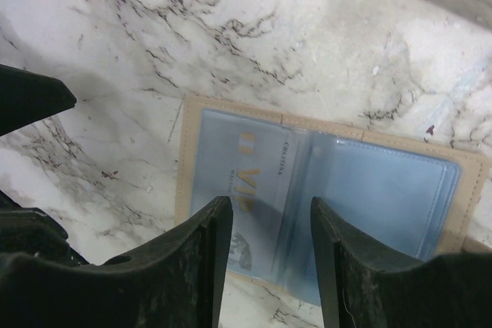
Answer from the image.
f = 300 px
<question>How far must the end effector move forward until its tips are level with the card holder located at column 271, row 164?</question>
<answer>Around 0.024 m</answer>
